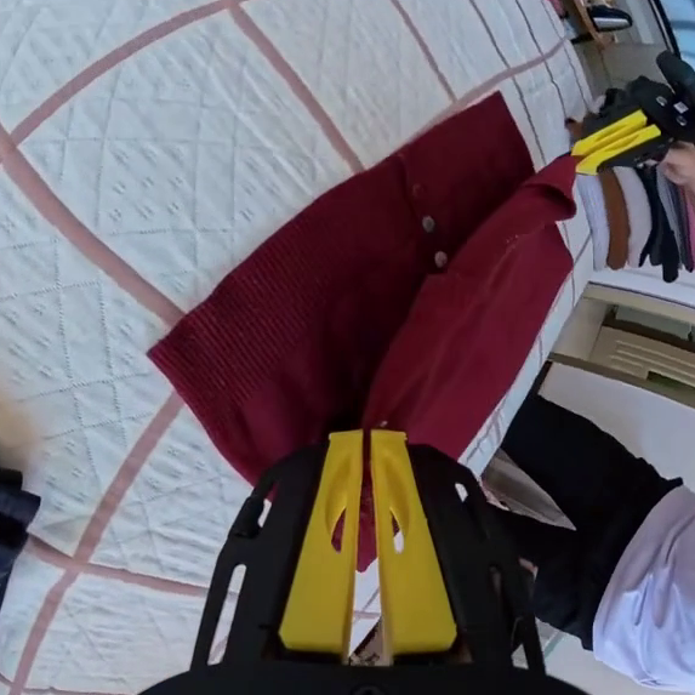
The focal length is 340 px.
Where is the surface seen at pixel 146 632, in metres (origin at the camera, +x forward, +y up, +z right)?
(0.182, -0.221, -0.174)

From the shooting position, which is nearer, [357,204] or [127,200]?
[127,200]

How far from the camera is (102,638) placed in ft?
0.515

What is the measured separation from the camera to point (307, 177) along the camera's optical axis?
225 millimetres

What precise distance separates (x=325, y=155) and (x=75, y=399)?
0.222 m

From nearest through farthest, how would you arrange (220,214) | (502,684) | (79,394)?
(502,684)
(79,394)
(220,214)

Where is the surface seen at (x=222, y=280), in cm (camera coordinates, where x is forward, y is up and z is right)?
(20.0, 4.3, -7.4)

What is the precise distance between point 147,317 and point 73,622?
0.232 metres

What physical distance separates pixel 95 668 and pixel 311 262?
37.8 centimetres

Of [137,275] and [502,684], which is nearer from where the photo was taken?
[502,684]

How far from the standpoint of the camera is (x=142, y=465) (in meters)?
0.182

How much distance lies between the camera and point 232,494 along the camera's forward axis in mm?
223

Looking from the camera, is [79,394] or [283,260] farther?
[283,260]

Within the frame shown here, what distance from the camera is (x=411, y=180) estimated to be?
0.855ft

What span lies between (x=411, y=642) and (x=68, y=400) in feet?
0.668

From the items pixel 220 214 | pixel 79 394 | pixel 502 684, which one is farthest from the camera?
pixel 220 214

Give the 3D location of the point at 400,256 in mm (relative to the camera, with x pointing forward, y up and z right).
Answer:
(266, 72, 41)

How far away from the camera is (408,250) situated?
268mm

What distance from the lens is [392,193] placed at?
0.827 ft

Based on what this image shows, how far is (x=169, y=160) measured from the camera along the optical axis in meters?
0.172

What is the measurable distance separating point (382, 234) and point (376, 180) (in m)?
0.042

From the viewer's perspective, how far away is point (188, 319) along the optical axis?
0.621 feet

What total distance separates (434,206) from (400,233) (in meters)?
0.046
